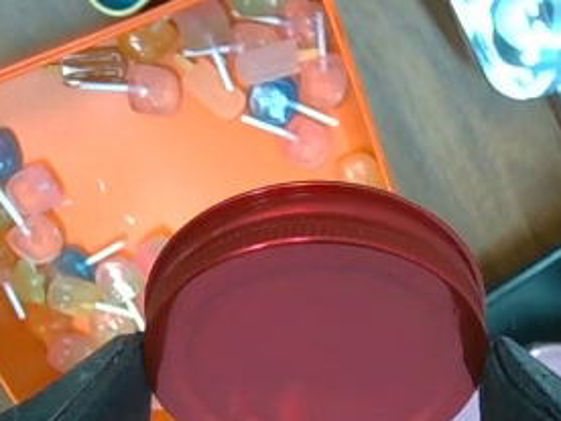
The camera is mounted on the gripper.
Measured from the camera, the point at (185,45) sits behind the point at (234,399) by 19.8cm.
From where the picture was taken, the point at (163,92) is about 35.1cm away.
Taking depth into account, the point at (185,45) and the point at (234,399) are 22.6cm apart.
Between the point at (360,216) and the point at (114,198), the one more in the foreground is the point at (360,216).
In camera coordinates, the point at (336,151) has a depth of 36.5cm.
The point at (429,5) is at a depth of 35.1cm.
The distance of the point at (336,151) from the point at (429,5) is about 7.6cm.
